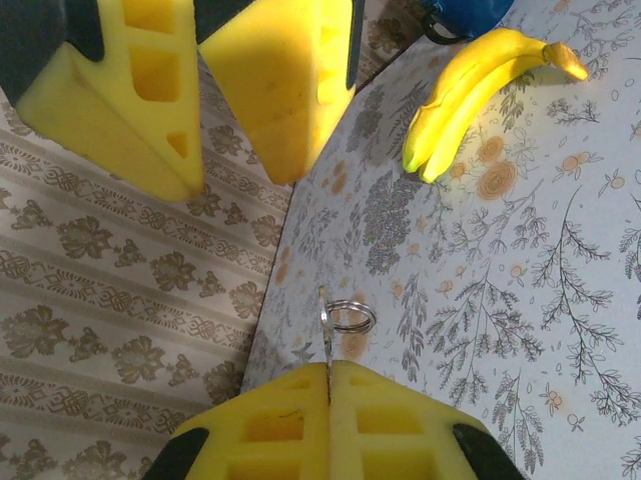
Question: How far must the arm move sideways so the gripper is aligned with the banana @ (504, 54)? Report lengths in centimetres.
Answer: right 16.1

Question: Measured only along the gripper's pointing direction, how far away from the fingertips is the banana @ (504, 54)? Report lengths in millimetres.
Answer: 322

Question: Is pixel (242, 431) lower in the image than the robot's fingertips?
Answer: yes

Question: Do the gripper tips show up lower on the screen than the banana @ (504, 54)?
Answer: yes

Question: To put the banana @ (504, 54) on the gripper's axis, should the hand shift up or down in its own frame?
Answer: up

